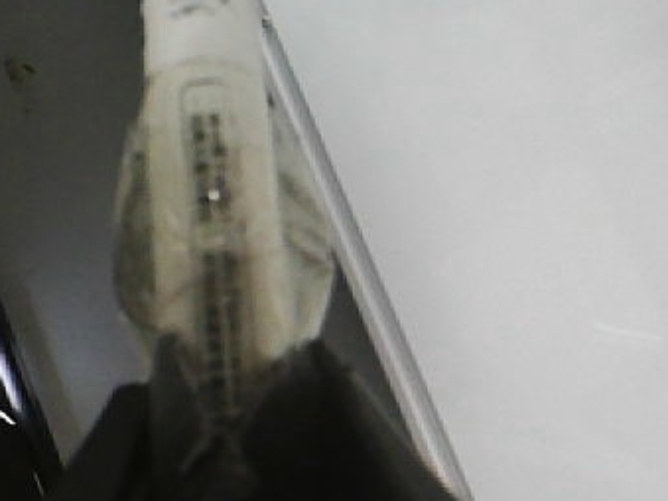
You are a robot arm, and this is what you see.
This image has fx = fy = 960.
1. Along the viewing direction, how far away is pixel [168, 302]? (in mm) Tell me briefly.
Somewhere near 110 mm.
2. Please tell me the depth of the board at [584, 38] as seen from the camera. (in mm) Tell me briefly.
336 mm.
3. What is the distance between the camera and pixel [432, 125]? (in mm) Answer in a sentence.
It's roughly 385 mm from the lens.
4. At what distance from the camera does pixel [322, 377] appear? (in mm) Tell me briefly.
110 mm from the camera.
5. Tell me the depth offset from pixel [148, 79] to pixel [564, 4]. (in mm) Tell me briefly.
Around 218 mm, I think.
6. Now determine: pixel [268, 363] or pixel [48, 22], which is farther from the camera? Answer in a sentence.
Pixel [48, 22] is further away.
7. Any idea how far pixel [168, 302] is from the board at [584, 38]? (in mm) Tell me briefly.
Looks like 261 mm.
